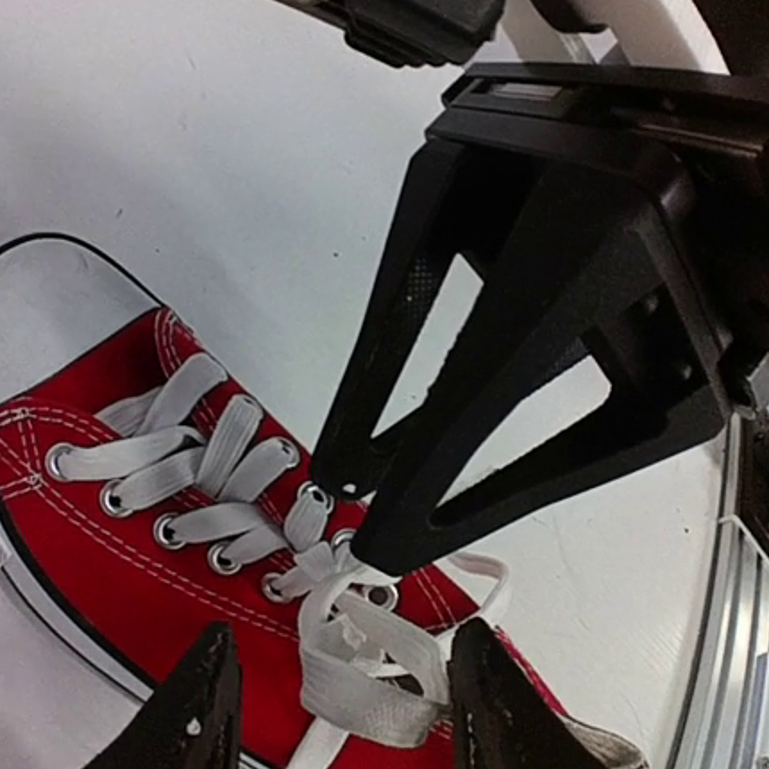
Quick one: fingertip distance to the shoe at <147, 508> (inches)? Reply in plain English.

The distance separating the shoe at <147, 508> from the fingertips is 2.9 in.

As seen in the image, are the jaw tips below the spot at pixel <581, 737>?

No.

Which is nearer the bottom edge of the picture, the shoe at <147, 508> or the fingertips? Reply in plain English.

The fingertips are closer to the bottom edge than the shoe at <147, 508>.

